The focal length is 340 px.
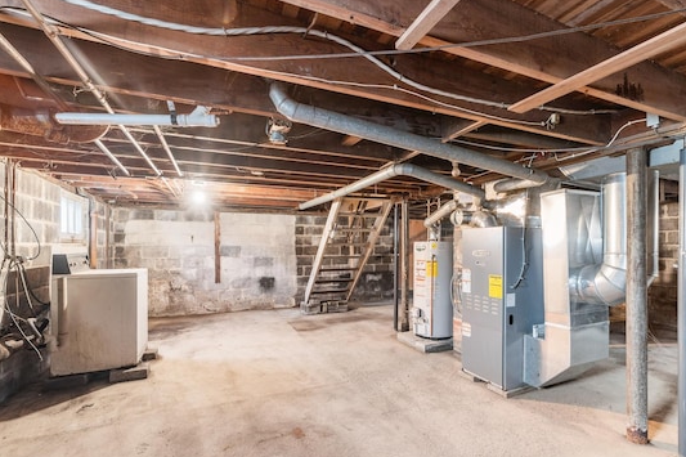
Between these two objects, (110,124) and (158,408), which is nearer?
(110,124)

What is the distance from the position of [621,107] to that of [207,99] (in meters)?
2.58

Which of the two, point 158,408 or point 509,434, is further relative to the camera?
point 158,408

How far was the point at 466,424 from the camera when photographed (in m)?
2.32

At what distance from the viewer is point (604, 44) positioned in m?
1.56

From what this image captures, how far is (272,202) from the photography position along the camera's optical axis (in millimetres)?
5982

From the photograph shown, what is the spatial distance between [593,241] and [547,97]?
5.52 feet

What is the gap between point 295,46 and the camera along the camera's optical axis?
1.48 metres

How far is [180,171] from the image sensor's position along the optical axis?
355cm

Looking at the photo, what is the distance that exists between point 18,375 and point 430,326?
160 inches

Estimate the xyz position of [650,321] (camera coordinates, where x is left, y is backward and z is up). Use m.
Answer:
(-5.08, -5.46, -1.54)

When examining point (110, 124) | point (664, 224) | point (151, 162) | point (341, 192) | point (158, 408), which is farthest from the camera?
point (664, 224)

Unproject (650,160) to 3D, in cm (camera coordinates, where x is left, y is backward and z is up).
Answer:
(-205, -226, 45)

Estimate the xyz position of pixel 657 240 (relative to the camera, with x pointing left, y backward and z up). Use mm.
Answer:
(-2152, -2295, -84)

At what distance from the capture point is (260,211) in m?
6.51

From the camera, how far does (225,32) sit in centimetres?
129

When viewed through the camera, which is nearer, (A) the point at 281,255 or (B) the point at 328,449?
(B) the point at 328,449

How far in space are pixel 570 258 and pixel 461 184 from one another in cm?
116

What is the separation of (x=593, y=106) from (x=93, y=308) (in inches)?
167

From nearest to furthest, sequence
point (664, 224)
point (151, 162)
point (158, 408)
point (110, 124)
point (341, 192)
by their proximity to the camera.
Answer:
point (110, 124) < point (158, 408) < point (151, 162) < point (341, 192) < point (664, 224)

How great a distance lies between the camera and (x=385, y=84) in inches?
64.9

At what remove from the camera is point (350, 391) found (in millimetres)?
2850

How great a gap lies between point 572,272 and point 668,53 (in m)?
1.57
